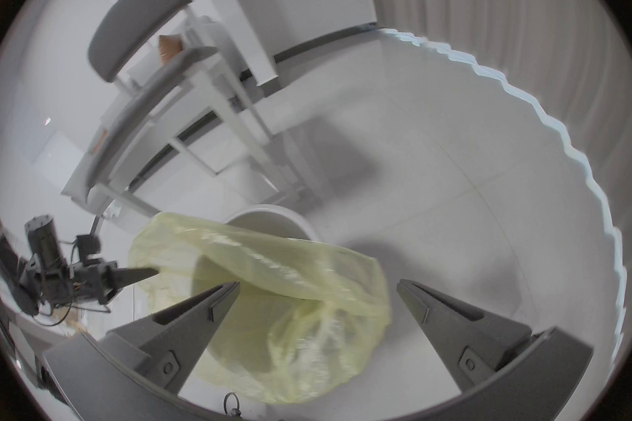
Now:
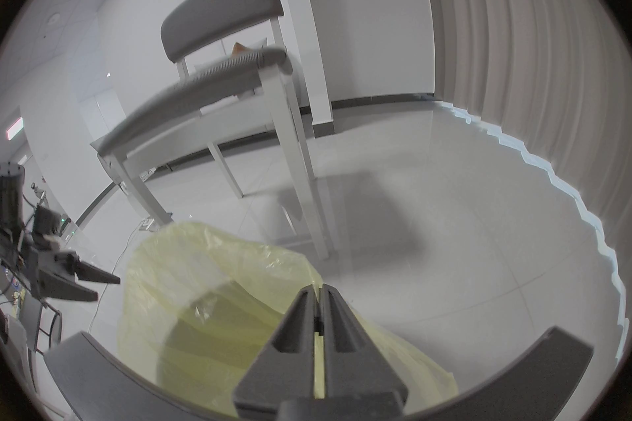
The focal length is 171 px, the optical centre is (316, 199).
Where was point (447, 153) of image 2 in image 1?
[394, 79]
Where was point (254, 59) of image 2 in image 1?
[177, 66]
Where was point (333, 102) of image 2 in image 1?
[275, 56]
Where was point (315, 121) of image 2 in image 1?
[259, 82]
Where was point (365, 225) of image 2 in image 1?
[325, 162]
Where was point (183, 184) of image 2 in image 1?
[160, 187]
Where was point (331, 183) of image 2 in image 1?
[292, 134]
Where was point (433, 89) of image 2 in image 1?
[374, 18]
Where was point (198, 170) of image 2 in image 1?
[167, 169]
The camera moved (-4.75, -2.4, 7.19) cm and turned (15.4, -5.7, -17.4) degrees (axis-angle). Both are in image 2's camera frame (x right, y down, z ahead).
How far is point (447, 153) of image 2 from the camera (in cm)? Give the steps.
Same point in image 1: (394, 79)
Lens distortion: too large to triangulate
Depth by eye ≈ 69.2 cm
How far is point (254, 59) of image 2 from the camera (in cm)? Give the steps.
Same point in image 1: (177, 66)
Lens distortion: too large to triangulate
Depth by eye ≈ 15.0 cm
